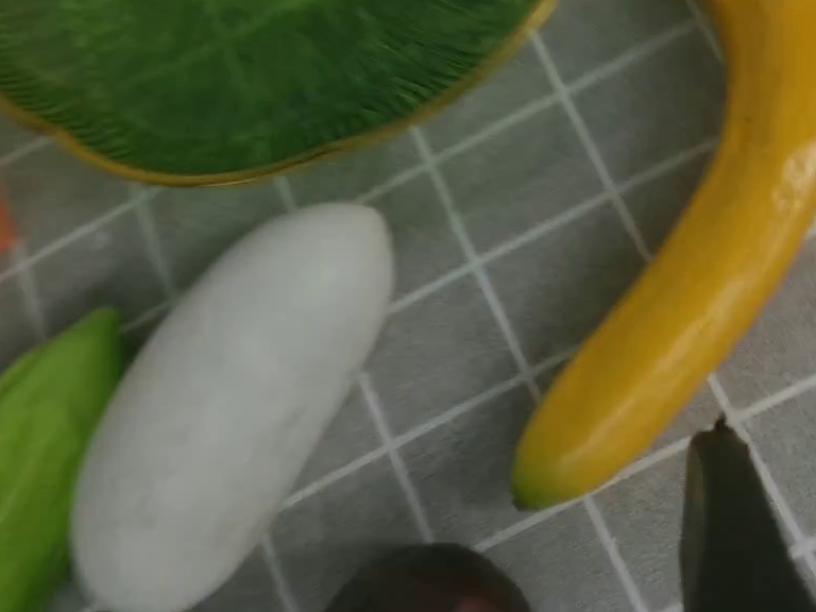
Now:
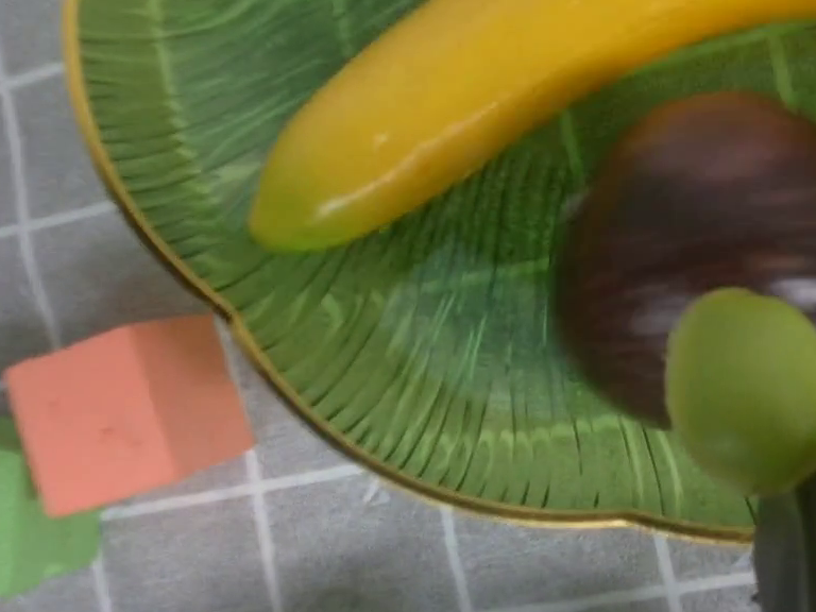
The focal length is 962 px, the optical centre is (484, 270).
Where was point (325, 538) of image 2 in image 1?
[74, 283]
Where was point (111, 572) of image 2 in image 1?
out of view
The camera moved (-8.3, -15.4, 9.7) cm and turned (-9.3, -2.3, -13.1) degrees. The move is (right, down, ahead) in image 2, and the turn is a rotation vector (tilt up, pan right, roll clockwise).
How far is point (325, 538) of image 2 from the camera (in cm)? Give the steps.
Same point in image 1: (74, 283)
Lens distortion: small
With the camera's turn undone = (74, 283) rotated by (9.3, 2.3, 13.1) degrees = (137, 38)
Parallax in y = 38 − 538 = -500 px
Pixels from centre = 38 − 270 = -232 px
Depth = (focal length × move down − pixels from centre × move ahead) / parallax = (962 × (-15.4) − (-232) × 9.7) / (-500) = (-14814.8 − (-2250.4)) / (-500) = -12564.4 / (-500) = 25.1 cm
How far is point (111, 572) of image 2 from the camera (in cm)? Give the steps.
Same point in image 1: out of view, so can't triangulate
Depth by eye ≈ 26.8 cm
